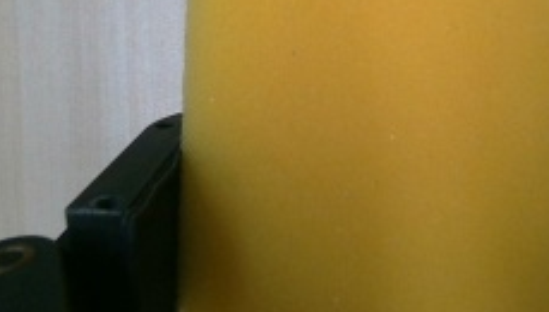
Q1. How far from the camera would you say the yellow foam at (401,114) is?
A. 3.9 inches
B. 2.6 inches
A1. B

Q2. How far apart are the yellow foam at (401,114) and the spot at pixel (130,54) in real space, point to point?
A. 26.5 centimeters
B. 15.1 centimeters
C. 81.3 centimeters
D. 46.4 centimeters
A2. B

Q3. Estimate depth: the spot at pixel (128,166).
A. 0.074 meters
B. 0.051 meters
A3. A

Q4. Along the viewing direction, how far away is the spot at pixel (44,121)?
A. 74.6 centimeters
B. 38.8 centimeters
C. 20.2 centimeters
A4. C

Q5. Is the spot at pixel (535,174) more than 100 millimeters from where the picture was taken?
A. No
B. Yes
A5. A

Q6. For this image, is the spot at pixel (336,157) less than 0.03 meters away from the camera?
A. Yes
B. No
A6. B

